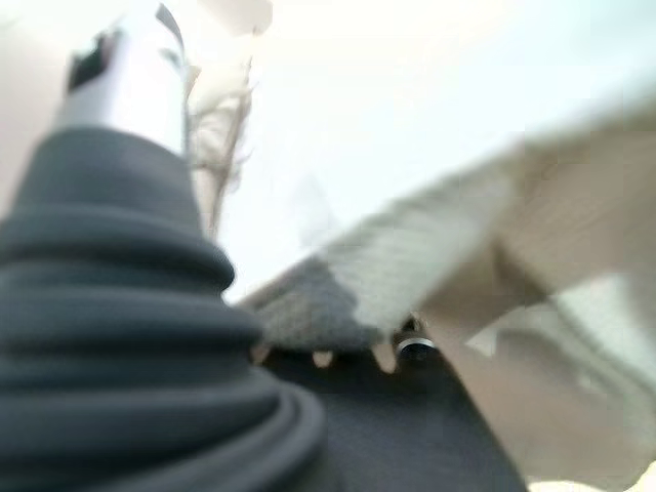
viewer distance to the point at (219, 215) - 88cm
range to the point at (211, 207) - 90cm
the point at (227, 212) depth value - 86cm
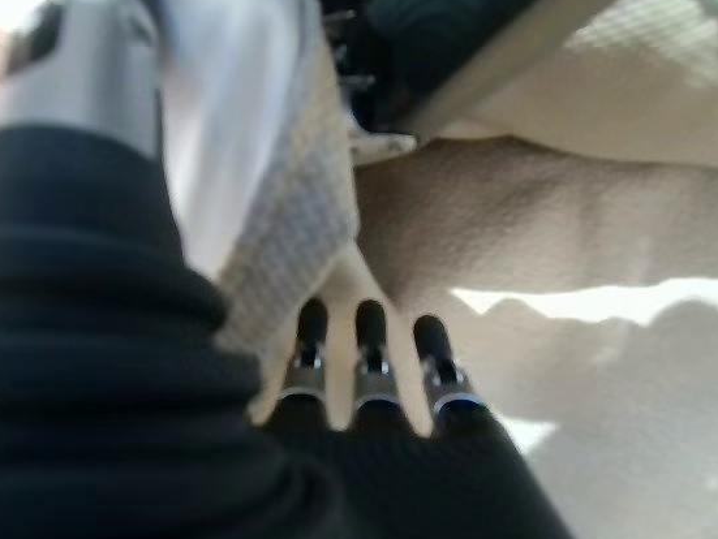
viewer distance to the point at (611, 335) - 27cm
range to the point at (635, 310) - 27cm
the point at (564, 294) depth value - 27cm
